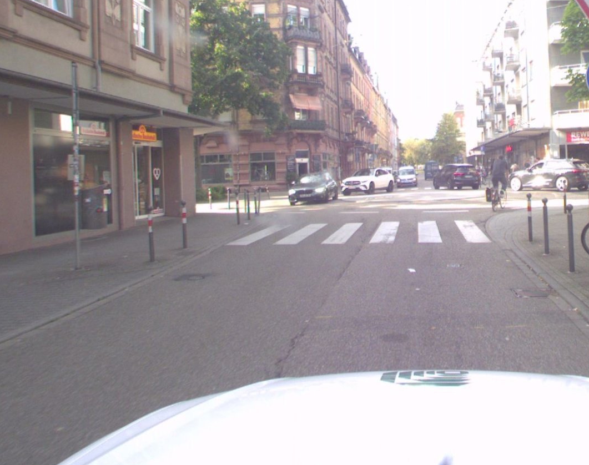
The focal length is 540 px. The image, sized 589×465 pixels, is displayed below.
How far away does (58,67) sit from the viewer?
522 inches

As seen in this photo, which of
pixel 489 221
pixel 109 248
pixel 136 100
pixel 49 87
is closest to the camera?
pixel 49 87

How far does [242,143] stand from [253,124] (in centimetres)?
167

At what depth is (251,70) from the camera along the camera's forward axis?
34548 mm

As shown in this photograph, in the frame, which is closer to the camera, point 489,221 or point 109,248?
point 109,248

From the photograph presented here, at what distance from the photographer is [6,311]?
23.4 feet

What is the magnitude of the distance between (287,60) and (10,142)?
30.9 m

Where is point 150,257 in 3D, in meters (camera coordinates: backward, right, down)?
(-10.83, -2.47, 0.39)

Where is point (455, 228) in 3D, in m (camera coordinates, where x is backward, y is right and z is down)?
(-12.67, 3.95, -0.08)

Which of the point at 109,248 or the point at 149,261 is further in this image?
the point at 109,248

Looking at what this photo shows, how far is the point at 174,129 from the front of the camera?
60.7 feet

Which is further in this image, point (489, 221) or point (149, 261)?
point (489, 221)

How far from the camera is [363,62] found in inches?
2930

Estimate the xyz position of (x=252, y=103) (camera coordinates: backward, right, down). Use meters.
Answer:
(-34.48, -2.36, -8.04)

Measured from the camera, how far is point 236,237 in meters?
13.2

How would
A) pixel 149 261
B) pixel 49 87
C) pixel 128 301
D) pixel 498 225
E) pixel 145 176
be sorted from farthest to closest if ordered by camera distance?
pixel 145 176 > pixel 498 225 > pixel 49 87 > pixel 149 261 > pixel 128 301

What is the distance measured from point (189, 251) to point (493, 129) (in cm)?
5175

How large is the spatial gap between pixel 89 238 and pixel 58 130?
2503 millimetres

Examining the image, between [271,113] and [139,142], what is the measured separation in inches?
746

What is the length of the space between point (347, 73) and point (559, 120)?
27457 mm

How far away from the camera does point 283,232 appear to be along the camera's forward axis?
1340 cm

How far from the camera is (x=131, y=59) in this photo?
52.9 ft

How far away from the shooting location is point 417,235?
11.7 m
